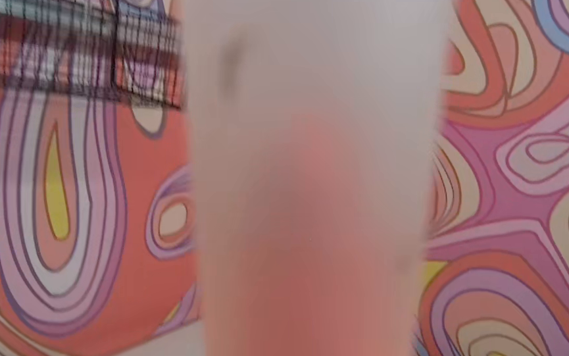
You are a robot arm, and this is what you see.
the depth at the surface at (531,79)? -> Somewhere near 67.4 cm.
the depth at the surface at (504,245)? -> Somewhere near 69.8 cm.
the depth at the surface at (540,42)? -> Somewhere near 66.7 cm.
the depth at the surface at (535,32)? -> Somewhere near 67.1 cm.
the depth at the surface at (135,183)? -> Somewhere near 70.2 cm.
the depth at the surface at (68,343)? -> Somewhere near 64.4 cm.
